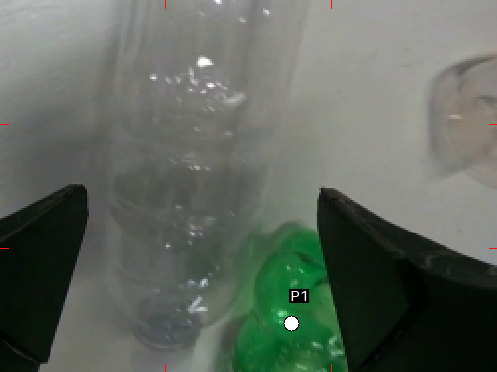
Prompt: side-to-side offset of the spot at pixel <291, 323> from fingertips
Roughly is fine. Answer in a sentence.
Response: Seen from the wrist camera, the spot at pixel <291, 323> is offset from the fingertips by 40 mm right.

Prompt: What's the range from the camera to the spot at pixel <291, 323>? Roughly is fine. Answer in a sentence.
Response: The range from the camera to the spot at pixel <291, 323> is 183 mm.

